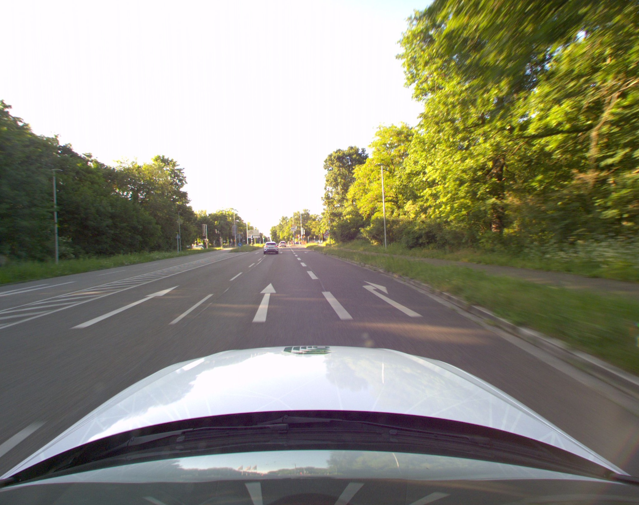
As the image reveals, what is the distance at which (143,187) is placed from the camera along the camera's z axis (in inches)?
1761

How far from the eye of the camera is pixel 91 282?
1218cm

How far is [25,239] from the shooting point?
65.9 feet

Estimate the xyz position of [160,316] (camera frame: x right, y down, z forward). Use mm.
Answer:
(-3408, 1331, 5853)

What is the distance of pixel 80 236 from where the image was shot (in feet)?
97.8

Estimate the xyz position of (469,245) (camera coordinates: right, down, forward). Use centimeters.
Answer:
(870, -42, 1699)

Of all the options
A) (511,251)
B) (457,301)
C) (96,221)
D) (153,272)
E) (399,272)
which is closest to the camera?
(457,301)

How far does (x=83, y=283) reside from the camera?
12098mm

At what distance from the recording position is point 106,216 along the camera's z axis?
32.6 meters

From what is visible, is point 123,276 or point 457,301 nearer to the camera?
point 457,301

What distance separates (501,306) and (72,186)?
42.1 metres

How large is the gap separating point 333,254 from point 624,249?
21.4 metres

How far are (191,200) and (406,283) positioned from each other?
68356 mm

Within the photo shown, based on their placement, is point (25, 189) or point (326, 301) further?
point (25, 189)

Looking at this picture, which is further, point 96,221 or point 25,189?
point 96,221

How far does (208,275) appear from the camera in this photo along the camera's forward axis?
44.0 ft

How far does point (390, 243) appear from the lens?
30.3m

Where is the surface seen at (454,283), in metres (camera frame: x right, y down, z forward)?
(3.40, 0.76, 7.39)

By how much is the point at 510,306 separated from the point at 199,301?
6844 millimetres

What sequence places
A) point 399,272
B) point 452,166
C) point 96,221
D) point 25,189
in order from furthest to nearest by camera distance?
point 96,221
point 25,189
point 452,166
point 399,272

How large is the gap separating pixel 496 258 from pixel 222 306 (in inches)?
477

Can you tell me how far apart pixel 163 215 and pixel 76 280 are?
37.5m

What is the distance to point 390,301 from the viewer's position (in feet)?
23.8
